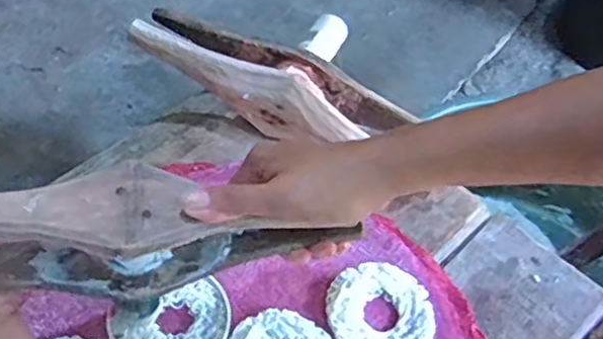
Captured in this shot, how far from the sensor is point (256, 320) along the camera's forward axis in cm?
49.8

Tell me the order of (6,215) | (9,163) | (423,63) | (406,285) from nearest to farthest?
(6,215) < (406,285) < (9,163) < (423,63)

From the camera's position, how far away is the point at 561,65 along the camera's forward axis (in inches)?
49.13

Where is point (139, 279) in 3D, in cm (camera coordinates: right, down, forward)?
(-9.9, 6.7, 40.5)

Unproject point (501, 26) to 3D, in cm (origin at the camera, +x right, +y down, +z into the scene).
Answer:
(37.3, -26.7, 128.7)

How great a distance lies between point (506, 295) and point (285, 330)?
7.45 inches

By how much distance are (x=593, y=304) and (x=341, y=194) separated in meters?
0.295

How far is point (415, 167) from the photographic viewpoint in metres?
0.396

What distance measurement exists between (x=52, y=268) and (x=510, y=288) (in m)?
0.362

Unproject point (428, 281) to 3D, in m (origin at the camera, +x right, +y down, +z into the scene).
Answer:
(0.102, 0.091, 0.548)

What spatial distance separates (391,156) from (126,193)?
6.13 inches

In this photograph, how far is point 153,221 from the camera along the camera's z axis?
38.3 centimetres

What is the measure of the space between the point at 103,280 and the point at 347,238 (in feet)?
0.518

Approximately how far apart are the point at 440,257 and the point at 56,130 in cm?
67.8

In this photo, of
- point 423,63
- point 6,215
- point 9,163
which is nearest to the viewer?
point 6,215

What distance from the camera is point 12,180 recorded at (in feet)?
3.175

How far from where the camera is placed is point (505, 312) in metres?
0.549

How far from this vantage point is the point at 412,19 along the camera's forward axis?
1268mm

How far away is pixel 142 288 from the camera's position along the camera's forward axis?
40.3 cm

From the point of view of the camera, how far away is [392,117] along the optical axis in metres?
0.606

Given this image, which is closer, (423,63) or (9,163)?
(9,163)

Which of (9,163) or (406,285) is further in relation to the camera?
(9,163)
